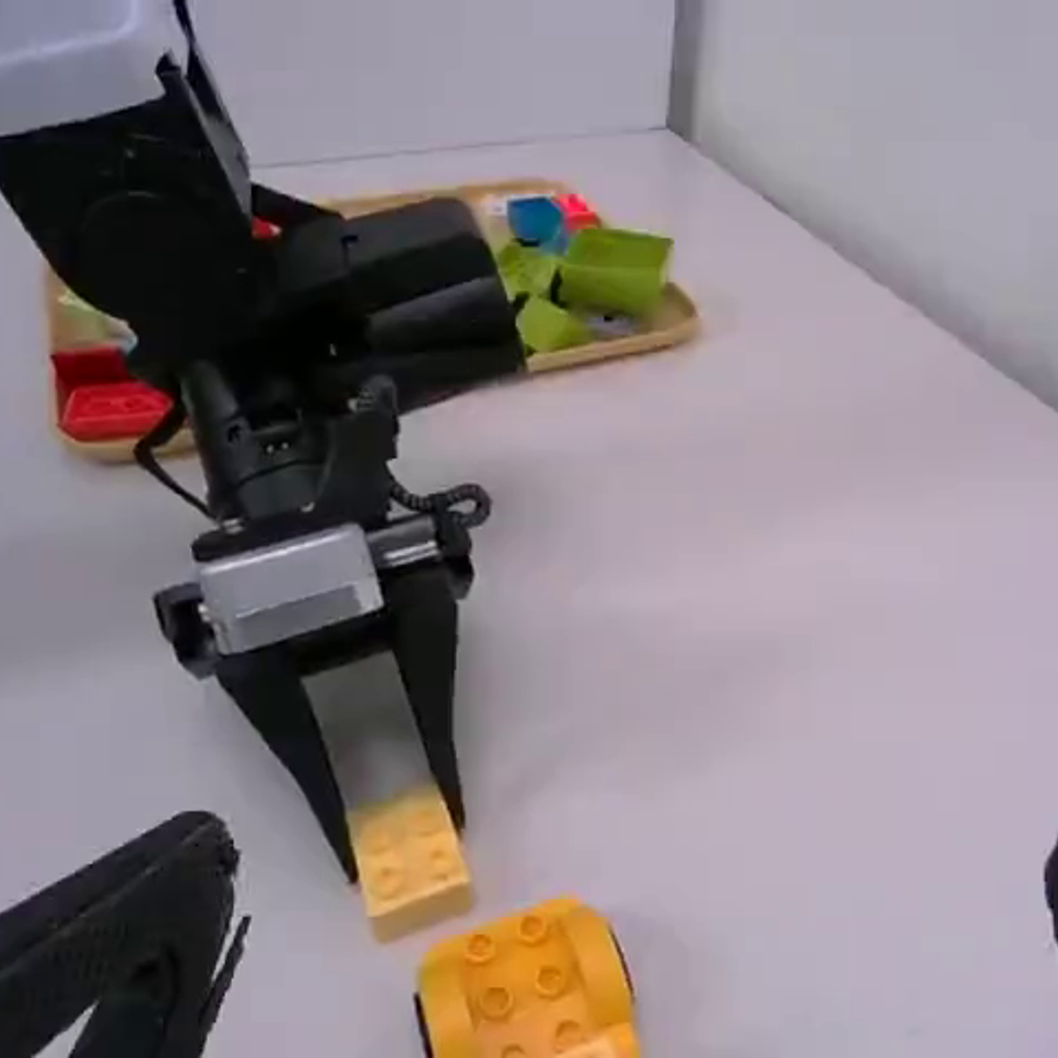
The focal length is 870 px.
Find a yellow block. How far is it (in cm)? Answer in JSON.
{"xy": [415, 882], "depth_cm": 27.3}
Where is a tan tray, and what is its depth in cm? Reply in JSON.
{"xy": [671, 325], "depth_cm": 57.0}
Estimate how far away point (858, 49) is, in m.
0.653
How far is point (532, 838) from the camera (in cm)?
30.6
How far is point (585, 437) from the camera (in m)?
0.482
